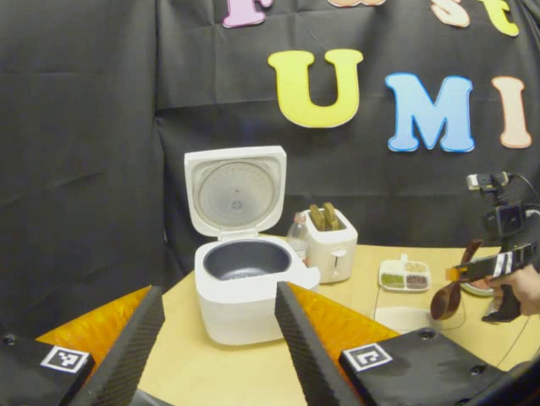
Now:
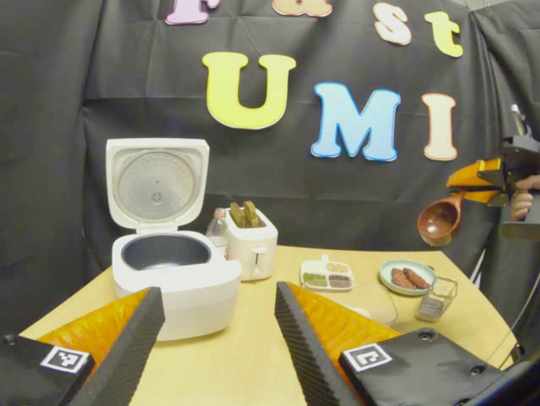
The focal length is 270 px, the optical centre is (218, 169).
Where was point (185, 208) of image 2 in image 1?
[266, 214]
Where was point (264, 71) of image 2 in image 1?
[332, 67]
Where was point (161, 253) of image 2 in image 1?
[241, 259]
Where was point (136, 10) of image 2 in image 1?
[192, 17]
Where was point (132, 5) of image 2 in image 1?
[186, 12]
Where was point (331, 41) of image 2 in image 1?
[393, 30]
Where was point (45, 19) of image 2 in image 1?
[100, 36]
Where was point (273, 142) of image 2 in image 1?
[350, 139]
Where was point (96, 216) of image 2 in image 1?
[180, 224]
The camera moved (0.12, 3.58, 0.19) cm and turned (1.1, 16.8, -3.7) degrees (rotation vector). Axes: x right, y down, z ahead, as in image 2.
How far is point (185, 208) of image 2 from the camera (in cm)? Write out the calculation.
Same point in image 1: (266, 214)
Lens distortion: too large to triangulate
Estimated depth ≈ 70.4 cm
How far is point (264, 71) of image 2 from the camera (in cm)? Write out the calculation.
Same point in image 1: (332, 67)
Lens distortion: too large to triangulate
Estimated depth ≈ 97.5 cm
